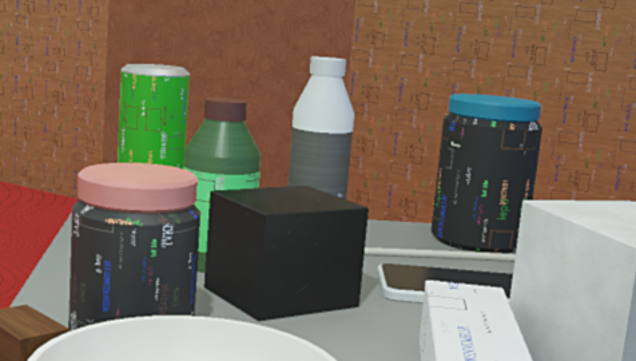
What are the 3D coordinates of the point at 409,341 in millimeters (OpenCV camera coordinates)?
(54, 95, 545)

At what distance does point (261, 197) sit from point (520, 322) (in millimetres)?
181

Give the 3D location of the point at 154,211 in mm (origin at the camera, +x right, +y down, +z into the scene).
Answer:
(-83, 16, 465)

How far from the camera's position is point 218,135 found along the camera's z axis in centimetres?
63.5

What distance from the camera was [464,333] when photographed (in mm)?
455

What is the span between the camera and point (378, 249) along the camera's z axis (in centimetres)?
72.9

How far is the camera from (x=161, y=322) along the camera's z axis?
424 mm

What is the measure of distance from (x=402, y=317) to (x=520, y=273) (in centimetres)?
10.4

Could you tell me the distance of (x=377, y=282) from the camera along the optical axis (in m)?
0.658

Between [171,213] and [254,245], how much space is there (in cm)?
9.3

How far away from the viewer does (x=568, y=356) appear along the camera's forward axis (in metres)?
0.465

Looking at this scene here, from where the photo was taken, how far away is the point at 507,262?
74.5 cm

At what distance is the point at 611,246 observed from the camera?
1.429 feet

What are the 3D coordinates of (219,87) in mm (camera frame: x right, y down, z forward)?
(-175, -166, 1638)

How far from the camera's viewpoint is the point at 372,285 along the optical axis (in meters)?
0.651
